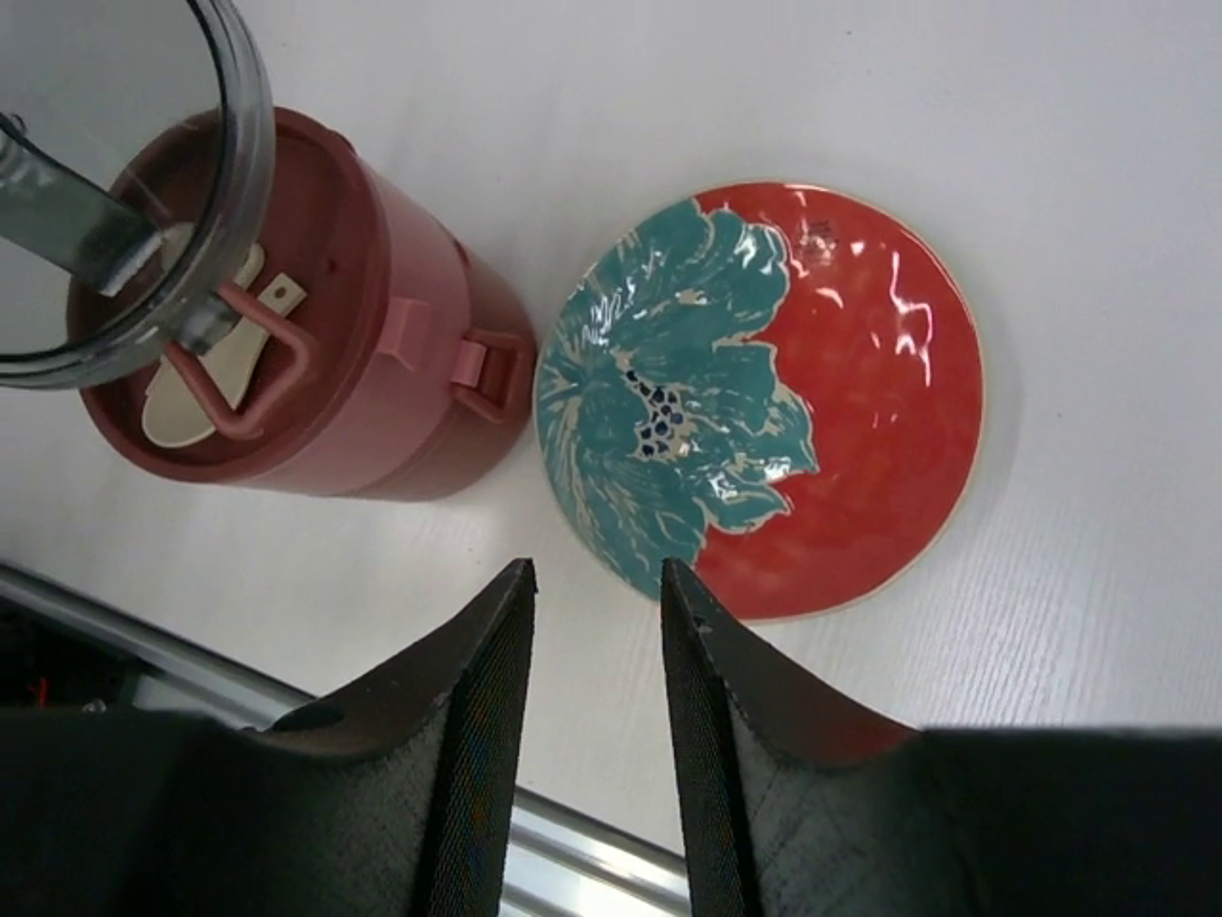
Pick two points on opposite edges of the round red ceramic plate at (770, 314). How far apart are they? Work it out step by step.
True span ≈ 21.1 cm
Opposite edges: (547, 342), (973, 454)
Apparent span = √((973 − 547)² + (454 − 342)²) = 440 px
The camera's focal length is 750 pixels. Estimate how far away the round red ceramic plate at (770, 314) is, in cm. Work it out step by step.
Distance = focal length × true span ÷ apparent span = 750 × 21.1 ÷ 440 = 36.0 cm
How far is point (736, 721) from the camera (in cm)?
7.4
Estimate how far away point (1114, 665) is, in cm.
32.4
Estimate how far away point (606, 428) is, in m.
0.388
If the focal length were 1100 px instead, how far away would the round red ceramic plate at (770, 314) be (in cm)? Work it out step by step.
Distance = focal length × true span ÷ apparent span = 1100 × 21.1 ÷ 440 = 52.8 cm
